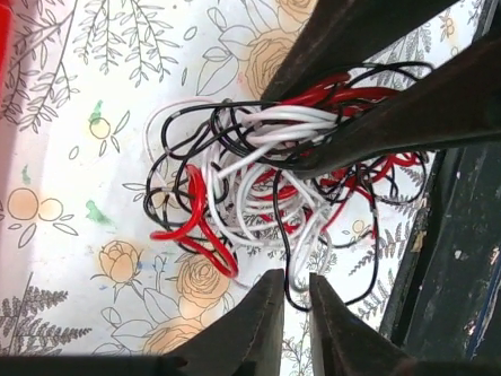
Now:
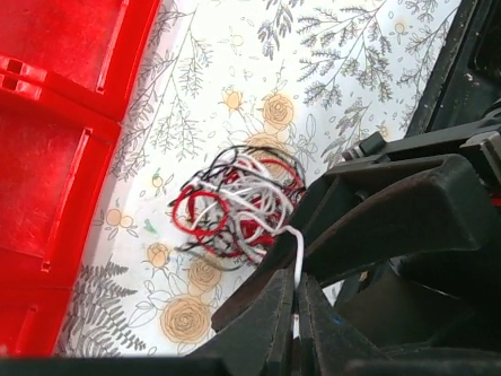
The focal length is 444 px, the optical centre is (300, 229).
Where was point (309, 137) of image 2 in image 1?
hidden
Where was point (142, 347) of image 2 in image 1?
out of view
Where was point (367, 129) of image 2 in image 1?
[427, 22]
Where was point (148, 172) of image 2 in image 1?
[79, 110]
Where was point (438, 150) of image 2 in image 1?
moved
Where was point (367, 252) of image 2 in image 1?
moved
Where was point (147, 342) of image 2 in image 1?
out of view
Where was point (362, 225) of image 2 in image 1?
moved
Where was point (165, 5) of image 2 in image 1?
out of view
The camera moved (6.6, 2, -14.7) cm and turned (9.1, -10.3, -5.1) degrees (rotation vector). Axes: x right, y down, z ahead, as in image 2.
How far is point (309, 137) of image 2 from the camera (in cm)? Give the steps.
Same point in image 1: hidden, so can't triangulate
Depth by eye: about 38.0 cm
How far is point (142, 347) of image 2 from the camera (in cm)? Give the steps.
Same point in image 1: out of view, so can't triangulate
Depth by eye: about 35.0 cm
